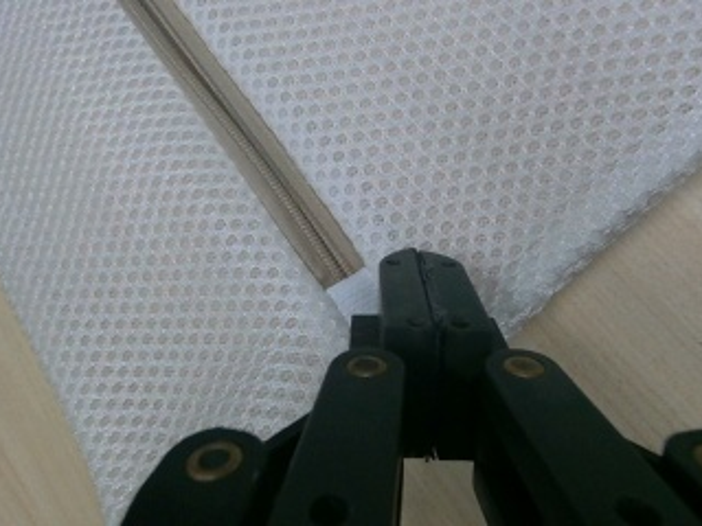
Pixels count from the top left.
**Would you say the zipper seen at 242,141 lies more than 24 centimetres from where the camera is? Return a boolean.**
false

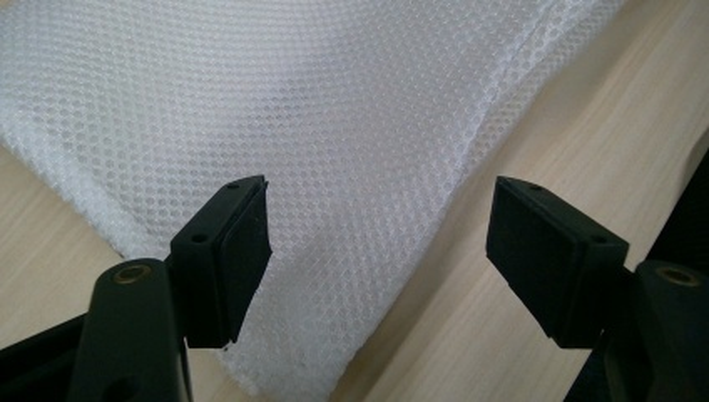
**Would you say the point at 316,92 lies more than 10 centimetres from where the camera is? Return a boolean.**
true

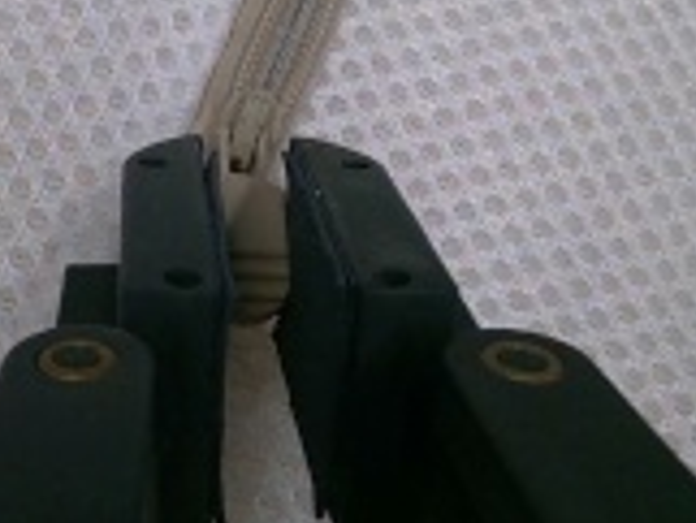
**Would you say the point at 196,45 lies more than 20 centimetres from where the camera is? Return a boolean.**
false

